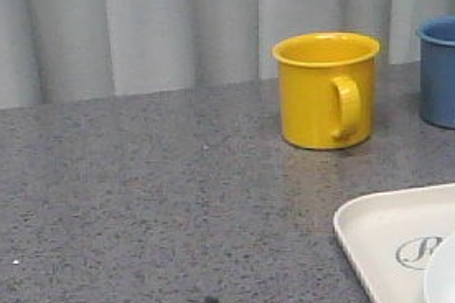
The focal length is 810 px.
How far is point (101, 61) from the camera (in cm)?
72.9
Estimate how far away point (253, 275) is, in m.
0.44
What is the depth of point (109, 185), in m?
0.56
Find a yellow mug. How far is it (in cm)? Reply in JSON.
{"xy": [325, 66], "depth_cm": 54.8}
